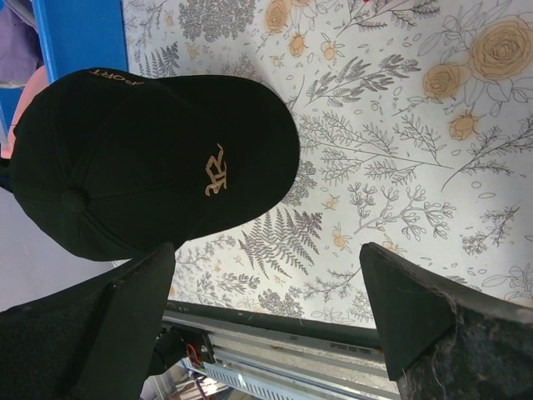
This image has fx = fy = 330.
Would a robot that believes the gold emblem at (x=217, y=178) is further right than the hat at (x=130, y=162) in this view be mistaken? no
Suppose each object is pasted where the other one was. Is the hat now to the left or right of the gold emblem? right
